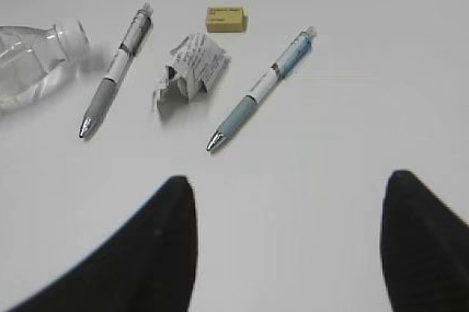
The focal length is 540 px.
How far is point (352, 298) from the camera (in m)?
0.33
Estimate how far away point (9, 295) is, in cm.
33.8
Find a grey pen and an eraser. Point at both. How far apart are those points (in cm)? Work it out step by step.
Grey pen: at (110, 84), depth ≈ 42.9 cm
Eraser: at (224, 19), depth ≈ 46.7 cm
Offset across the image ≈ 10.3 cm
Depth offset = 46.7 - 42.9 = 3.8 cm
Total distance = sqrt(offset across the image^2 + depth offset^2) = sqrt(10.3^2 + 3.8^2) = 11.0 cm
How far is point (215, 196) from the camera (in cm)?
37.3
